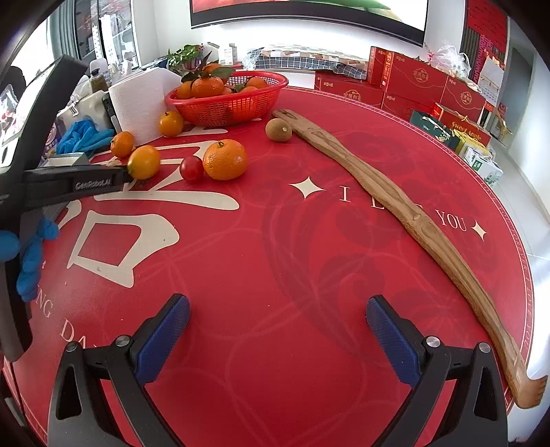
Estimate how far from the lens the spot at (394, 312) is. 3.4 inches
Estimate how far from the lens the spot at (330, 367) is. 3.7 inches
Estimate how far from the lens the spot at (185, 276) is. 4.9 inches
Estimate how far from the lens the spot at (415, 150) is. 8.9 inches
